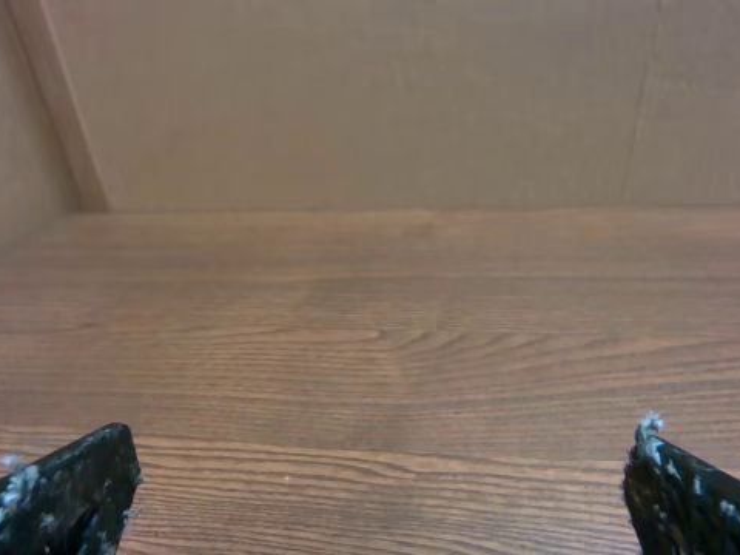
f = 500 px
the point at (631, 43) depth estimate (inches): 20
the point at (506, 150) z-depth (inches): 23
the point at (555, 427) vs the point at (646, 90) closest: point at (555, 427)
